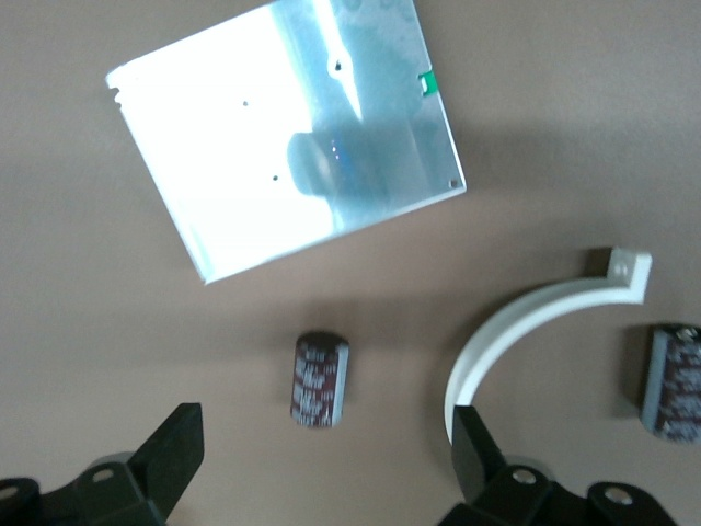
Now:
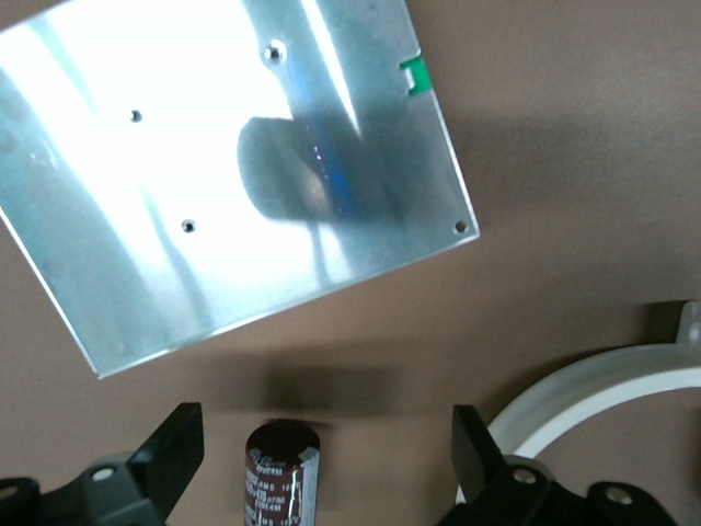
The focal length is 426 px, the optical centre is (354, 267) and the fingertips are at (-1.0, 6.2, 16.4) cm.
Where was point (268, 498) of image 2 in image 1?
[313, 378]
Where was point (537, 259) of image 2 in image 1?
[508, 212]
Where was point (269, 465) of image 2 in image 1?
[315, 352]
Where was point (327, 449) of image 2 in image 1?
[352, 354]
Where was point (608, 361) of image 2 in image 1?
[557, 289]
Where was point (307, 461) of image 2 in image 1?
[341, 353]
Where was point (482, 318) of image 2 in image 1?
[468, 256]
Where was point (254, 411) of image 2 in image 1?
[300, 323]
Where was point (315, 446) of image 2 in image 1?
[346, 345]
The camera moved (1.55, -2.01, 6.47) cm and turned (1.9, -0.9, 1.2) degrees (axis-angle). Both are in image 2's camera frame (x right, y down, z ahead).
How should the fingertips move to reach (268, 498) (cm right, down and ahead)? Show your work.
Same point in image 1: (313, 378)
Lens distortion: small
With the camera's turn undone = (313, 378) rotated by (-1.9, 0.9, -1.2) degrees = (322, 394)
Disparity in y = 394 − 498 = -104 px
Pixels from centre = 394 − 267 = 127 px
Depth = (focal length × move down − pixels from centre × move ahead) / disparity = (426 × (-2.01) − 127 × 6.47) / (-104) = (-856.26 − 821.69) / (-104) = -1677.95 / (-104) = 16.1 cm
Right of the camera = (x − centre x) × depth / focal length = (268 − 354) × 16.1 / 426 = -3.3 cm
Down from the camera = (y − centre y) × depth / focal length = (498 − 267) × 16.1 / 426 = 8.7 cm
From the fingertips = (right, down, depth) − fingertips = (-3.3, 8.7, 16.1) − (-1.0, 6.2, 16.4) = (-2.3, 2.5, -0.3) cm
Between the fingers? no
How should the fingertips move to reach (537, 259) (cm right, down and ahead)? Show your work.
Same point in image 1: (508, 212)
Lens distortion: small
With the camera's turn undone = (508, 212) rotated by (-1.9, 0.9, -1.2) degrees = (514, 223)
Disparity in y = 223 − 259 = -36 px
Pixels from centre = 223 − 267 = -44 px
Depth = (focal length × move down − pixels from centre × move ahead) / disparity = (426 × (-2.01) − (-44) × 6.47) / (-36) = (-856.26 − (-284.68)) / (-36) = -571.58 / (-36) = 15.9 cm
Right of the camera = (x − centre x) × depth / focal length = (537 − 354) × 15.9 / 426 = 6.8 cm
Down from the camera = (y − centre y) × depth / focal length = (259 − 267) × 15.9 / 426 = -0.3 cm
From the fingertips = (right, down, depth) − fingertips = (6.8, -0.3, 15.9) − (-1.0, 6.2, 16.4) = (7.8, -6.5, -0.5) cm
Between the fingers? no
